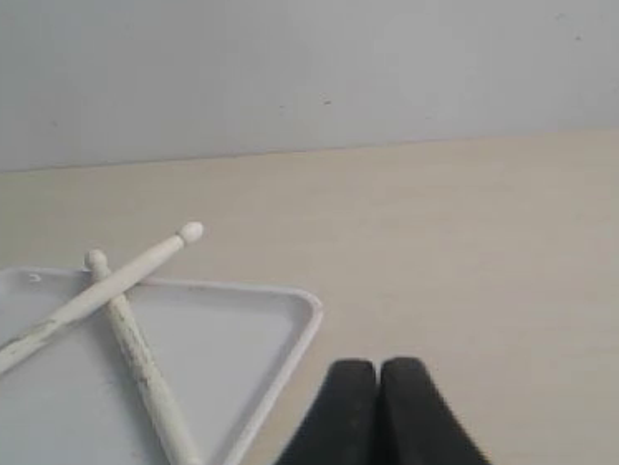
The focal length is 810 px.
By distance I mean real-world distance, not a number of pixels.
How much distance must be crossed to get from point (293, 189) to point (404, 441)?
1.888ft

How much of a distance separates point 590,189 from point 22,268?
416 mm

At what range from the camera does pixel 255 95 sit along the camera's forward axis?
0.71m

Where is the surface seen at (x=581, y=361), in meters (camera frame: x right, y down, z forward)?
(0.146, 0.069, 0.433)

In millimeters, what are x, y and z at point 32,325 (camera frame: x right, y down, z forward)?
(-164, 55, 506)

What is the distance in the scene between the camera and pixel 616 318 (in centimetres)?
46.0

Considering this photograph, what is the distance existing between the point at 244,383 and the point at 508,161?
311mm

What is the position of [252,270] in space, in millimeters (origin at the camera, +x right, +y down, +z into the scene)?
(-39, 26, 564)

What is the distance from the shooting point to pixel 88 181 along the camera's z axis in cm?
74.0

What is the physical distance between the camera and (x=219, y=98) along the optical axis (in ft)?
2.34

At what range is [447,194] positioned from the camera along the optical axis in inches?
24.34

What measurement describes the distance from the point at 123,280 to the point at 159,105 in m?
0.24

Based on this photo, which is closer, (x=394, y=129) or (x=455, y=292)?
(x=455, y=292)

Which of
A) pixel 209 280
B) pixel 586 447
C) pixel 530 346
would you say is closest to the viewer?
pixel 586 447

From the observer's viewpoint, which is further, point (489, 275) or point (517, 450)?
point (489, 275)

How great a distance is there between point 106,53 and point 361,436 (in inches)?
26.08

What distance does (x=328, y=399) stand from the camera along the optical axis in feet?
0.34

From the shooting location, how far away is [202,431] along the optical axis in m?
0.43

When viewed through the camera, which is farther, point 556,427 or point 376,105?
point 376,105

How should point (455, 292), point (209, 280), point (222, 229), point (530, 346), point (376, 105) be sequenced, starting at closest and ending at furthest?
point (530, 346) → point (455, 292) → point (209, 280) → point (222, 229) → point (376, 105)

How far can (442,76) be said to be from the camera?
2.192 ft

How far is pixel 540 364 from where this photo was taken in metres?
0.44

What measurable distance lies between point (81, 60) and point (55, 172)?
0.376 ft
